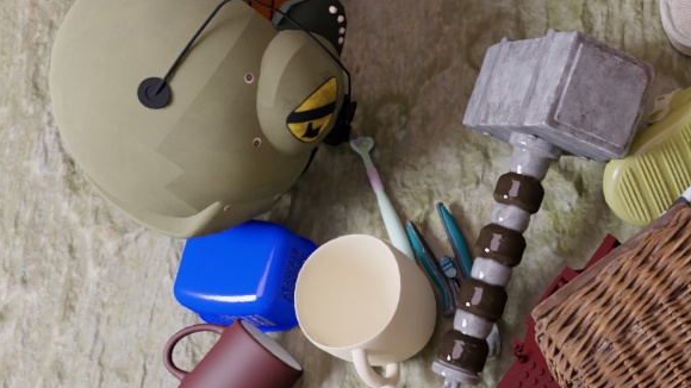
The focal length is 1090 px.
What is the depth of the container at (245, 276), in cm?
97.3
